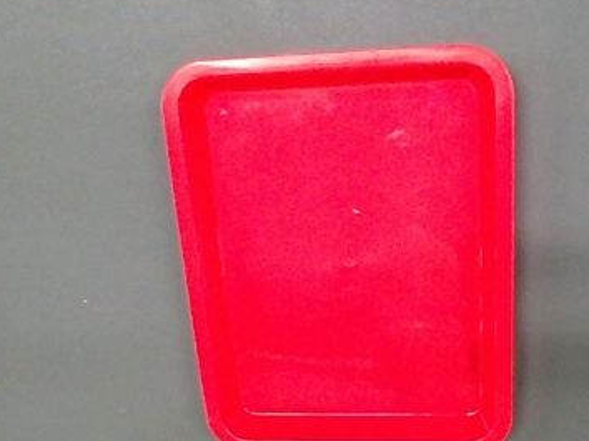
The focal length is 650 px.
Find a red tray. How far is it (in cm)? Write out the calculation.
Location: (346, 253)
Edges: (182, 250), (514, 250)
Span in the image = 514 − 182 = 332 px
Actual span ≈ 27.1 cm
Distance = focal length × actual span / span in the image = 650 × 27.1 / 332 = 53.1 cm
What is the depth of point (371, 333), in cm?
55.6
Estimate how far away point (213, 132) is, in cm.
52.0
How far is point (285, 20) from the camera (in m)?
0.491
